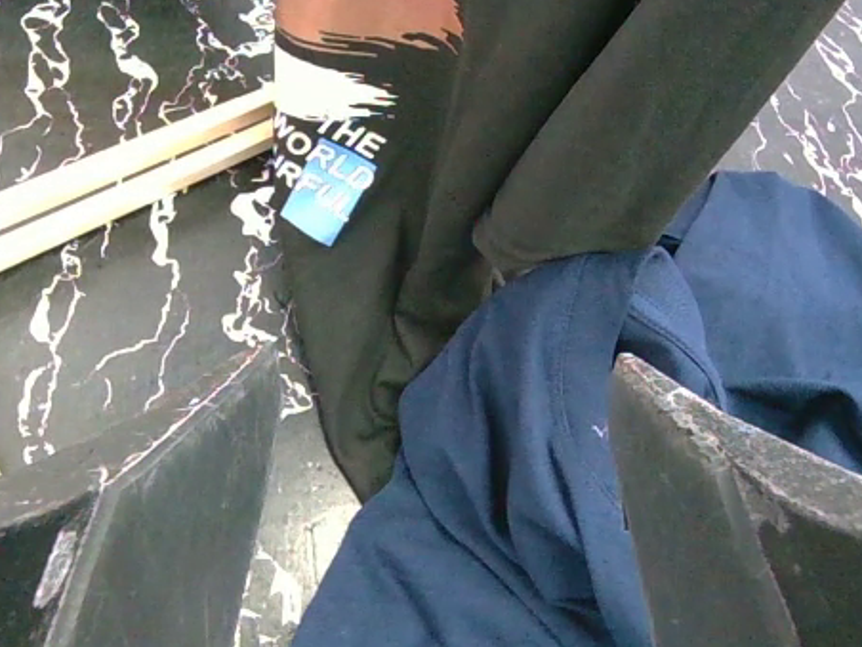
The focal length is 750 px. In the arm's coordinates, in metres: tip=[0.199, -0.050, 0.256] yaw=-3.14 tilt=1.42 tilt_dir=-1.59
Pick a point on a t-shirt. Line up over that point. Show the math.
T-shirt: pixel (542, 8)
Where the gripper would land: (357, 564)
Gap right in the image: about 0.037 m
Gap up in the image: about 0.147 m
Image right, in the arm's axes = (cos(yaw), sin(yaw)) = (cos(-3.14), sin(-3.14)) = (-1.000, -0.002)
Image up, in the arm's axes = (-sin(yaw), cos(yaw)) = (0.002, -1.000)
Move = gap right * image right + gap up * image up = 0.037 * (-1.000, -0.002) + 0.147 * (0.002, -1.000) = (-0.037, -0.147) m
New position = tip + move = (0.199, -0.050) + (-0.037, -0.147) = (0.162, -0.197) m
Length of the move = sqrt((-0.037)^2 + (-0.147)^2) = 0.152 m
Lined up before the move (within 0.02 m)? 0.152 >= 0.02, so no
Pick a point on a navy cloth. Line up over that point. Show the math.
Navy cloth: pixel (477, 598)
Where the gripper would land: (357, 564)
Gap right in the image: about 0.053 m
Gap up in the image: about -0.013 m
Image right, in the arm's axes = (cos(yaw), sin(yaw)) = (cos(-3.14), sin(-3.14)) = (-1.000, -0.002)
Image up, in the arm's axes = (-sin(yaw), cos(yaw)) = (0.002, -1.000)
Move = gap right * image right + gap up * image up = 0.053 * (-1.000, -0.002) + (-0.013) * (0.002, -1.000) = (-0.053, 0.013) m
New position = tip + move = (0.199, -0.050) + (-0.053, 0.013) = (0.146, -0.037) m
Length of the move = sqrt((-0.053)^2 + 0.013^2) = 0.055 m
Lined up before the move (within 0.02 m)? 0.055 >= 0.02, so no
